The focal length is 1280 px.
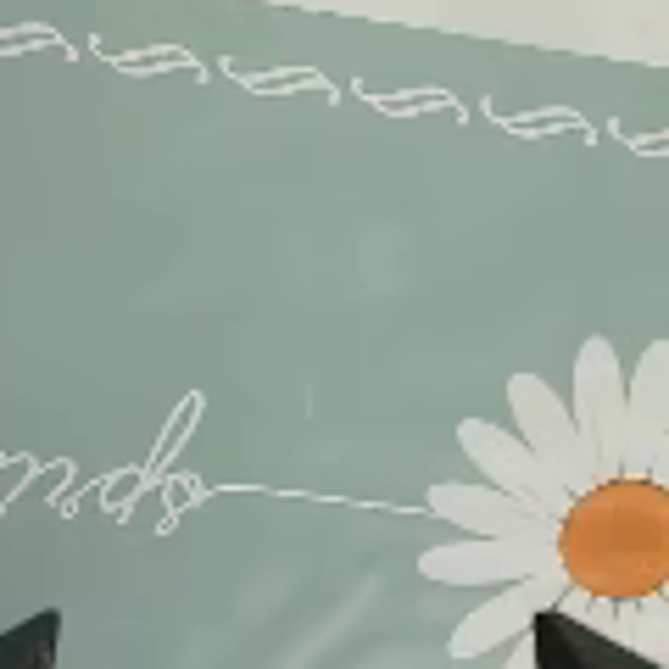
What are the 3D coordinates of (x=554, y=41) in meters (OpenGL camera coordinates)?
(0.061, 0.081, -0.362)

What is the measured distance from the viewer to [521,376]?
385 mm

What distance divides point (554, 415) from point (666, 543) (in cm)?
5.7

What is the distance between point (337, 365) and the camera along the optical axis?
38.0cm

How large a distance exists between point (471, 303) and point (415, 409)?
36 millimetres

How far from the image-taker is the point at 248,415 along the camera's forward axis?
0.38m

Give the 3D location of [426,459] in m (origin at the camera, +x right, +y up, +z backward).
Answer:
(0.028, -0.038, -0.389)

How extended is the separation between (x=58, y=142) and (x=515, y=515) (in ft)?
0.58

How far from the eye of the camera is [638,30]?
36.2 cm

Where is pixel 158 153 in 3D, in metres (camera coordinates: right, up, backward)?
(-0.050, 0.051, -0.362)

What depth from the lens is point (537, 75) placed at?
14.32 inches

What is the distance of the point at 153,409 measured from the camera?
38.0 cm

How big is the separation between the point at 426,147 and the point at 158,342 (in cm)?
9.6

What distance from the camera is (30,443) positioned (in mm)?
380

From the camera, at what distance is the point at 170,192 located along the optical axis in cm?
36.5

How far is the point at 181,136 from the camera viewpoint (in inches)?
14.24

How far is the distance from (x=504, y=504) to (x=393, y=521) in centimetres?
3.5

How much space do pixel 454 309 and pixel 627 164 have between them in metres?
0.06
